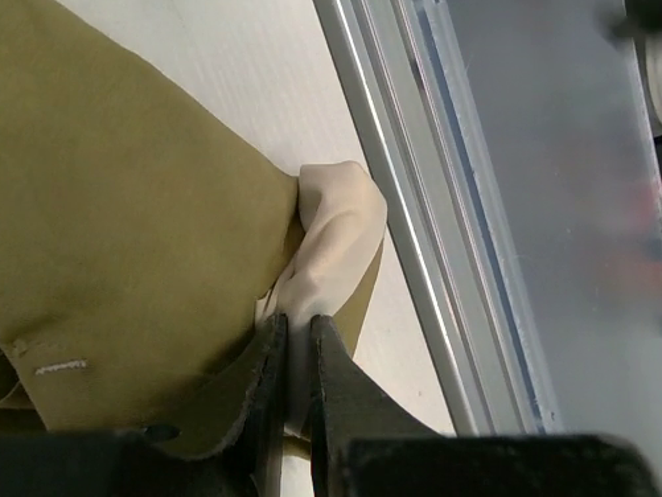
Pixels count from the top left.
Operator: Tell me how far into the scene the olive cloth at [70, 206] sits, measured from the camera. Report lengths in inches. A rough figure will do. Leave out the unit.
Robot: 4
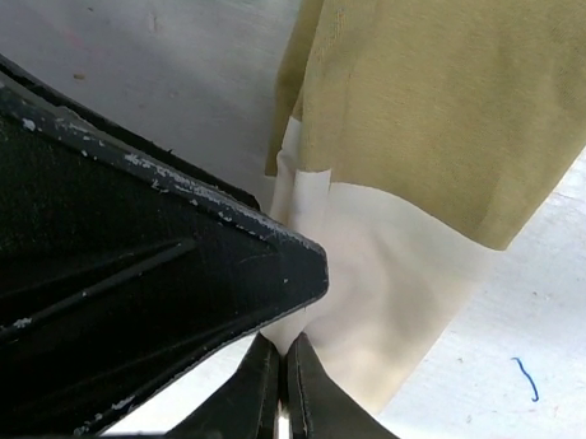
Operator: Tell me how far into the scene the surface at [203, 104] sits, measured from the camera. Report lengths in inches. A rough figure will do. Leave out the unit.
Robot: 6
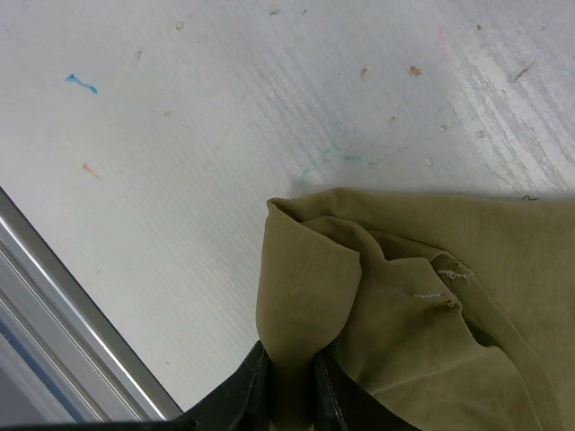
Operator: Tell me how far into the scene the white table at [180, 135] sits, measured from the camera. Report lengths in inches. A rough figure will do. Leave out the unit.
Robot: 5
